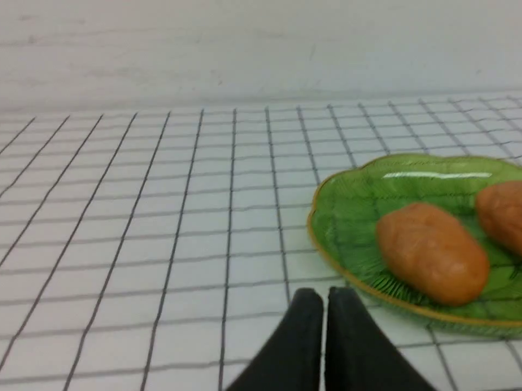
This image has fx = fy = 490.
<question>In the photo, is the potatoes further right or further left than the green plate at pixel [346, 206]?</question>
<answer>Right</answer>
<question>Does one of the potatoes have a width above 8.5 centimeters? Answer yes or no.</question>
<answer>No</answer>
